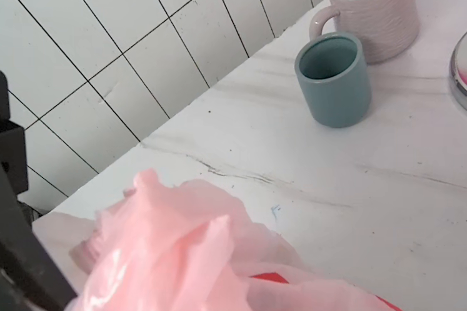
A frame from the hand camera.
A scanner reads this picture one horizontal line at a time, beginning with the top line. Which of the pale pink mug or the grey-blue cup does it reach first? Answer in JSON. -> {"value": "the pale pink mug"}
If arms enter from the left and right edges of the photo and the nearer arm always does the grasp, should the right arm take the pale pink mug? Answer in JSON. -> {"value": "yes"}
